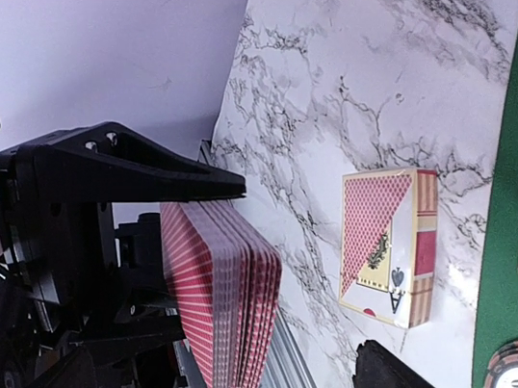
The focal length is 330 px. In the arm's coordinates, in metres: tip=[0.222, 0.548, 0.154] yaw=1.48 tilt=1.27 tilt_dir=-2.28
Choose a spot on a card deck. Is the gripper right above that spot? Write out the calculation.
Card deck: pixel (221, 297)
Going straight down, the gripper lands at: (249, 363)
Gap right in the image ≈ 0.004 m
Gap up in the image ≈ 0.023 m
Image right, in the arm's axes = (cos(yaw), sin(yaw)) = (cos(1.48), sin(1.48)) = (0.091, 0.996)
Image up, in the arm's axes = (-sin(yaw), cos(yaw)) = (-0.996, 0.091)
Move = gap right × image right + gap up × image up = 0.004 × (0.091, 0.996) + 0.023 × (-0.996, 0.091) = (-0.023, 0.006) m
Target = tip + move = (0.222, 0.548) + (-0.023, 0.006) = (0.199, 0.554) m
Length of the move = √((-0.023)² + 0.006²) = 0.024 m
Lined up (within 0.02 m)? 0.024 ≥ 0.02, so no
